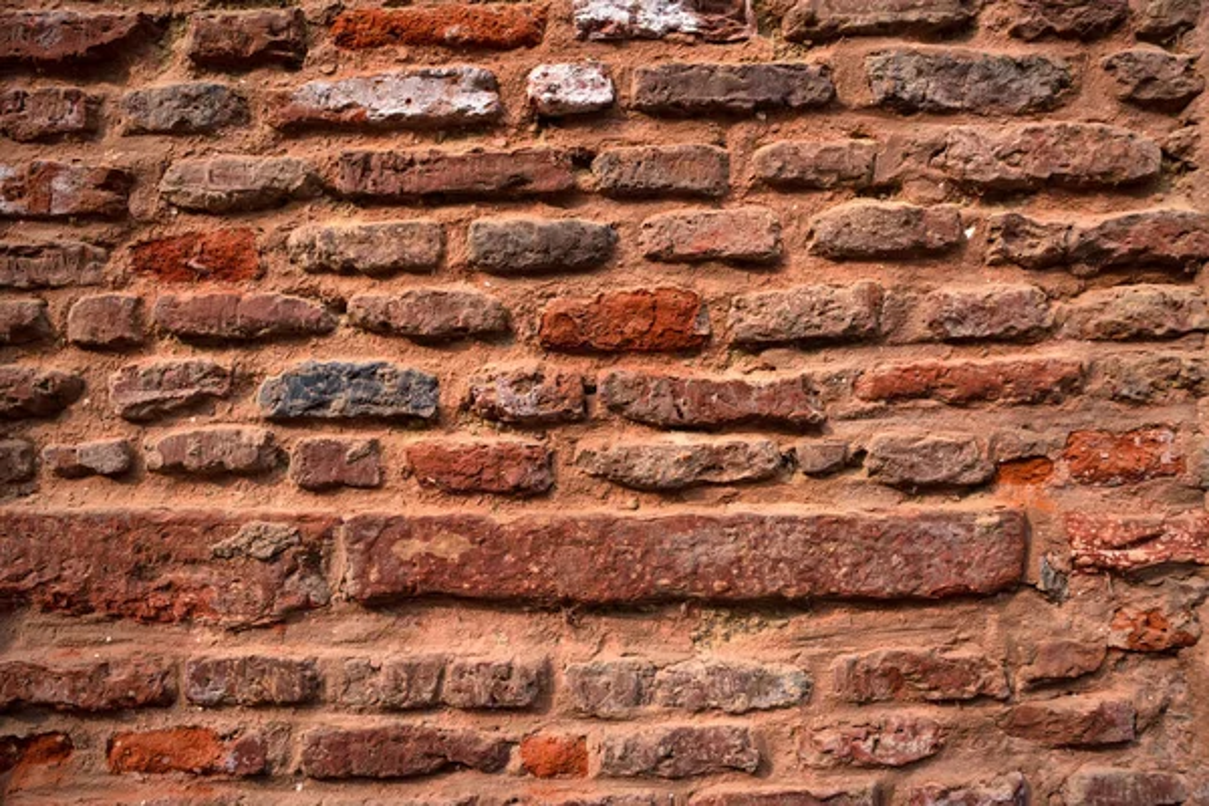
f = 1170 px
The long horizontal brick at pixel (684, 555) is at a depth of 1064 millimetres.
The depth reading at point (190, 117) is 1115 millimetres.
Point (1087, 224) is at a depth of 1087 millimetres.
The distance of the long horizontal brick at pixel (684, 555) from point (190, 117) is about 623 millimetres.
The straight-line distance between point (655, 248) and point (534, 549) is 299 millimetres.
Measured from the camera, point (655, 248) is 1090 millimetres away.
